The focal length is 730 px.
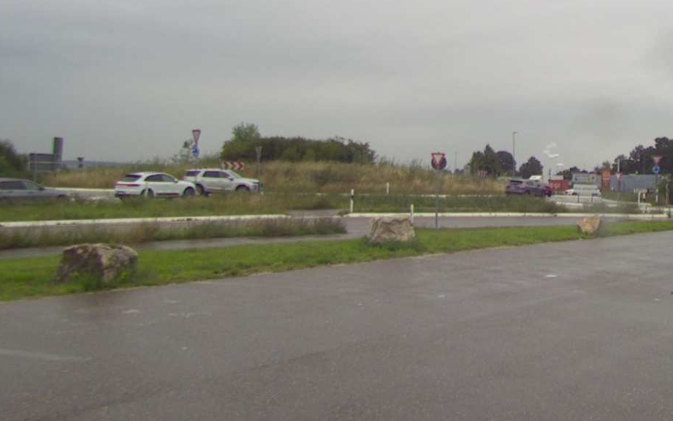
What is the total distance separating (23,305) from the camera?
25.2 feet

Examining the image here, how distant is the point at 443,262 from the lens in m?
11.1

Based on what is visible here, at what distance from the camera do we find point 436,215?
36.3 m

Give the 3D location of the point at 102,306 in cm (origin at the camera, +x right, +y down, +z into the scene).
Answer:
(-223, 89, 766)

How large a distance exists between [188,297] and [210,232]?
17374mm

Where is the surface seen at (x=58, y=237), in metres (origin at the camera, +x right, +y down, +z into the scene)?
(-7.84, 0.71, 22.64)

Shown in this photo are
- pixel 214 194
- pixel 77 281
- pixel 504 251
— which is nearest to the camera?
pixel 77 281

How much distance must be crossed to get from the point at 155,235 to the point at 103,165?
152 ft

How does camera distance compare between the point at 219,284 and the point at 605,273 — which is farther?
the point at 605,273

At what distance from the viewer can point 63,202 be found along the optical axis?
1373 inches

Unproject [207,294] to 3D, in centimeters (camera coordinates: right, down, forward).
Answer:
(-135, 87, 822)

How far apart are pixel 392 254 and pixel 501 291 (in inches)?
146

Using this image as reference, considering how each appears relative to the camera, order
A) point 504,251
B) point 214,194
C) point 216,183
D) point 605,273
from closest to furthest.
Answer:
point 605,273
point 504,251
point 214,194
point 216,183

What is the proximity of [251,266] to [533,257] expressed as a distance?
4500 millimetres

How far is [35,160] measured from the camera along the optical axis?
43.2m

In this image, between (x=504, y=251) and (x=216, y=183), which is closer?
(x=504, y=251)

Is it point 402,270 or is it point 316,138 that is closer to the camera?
point 402,270

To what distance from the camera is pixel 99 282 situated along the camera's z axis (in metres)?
8.85

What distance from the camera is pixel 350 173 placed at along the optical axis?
56.5 meters

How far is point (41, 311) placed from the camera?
7.44 m

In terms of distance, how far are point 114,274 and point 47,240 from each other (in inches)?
572

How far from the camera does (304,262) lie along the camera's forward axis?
428 inches

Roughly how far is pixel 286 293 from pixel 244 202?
30.8 m
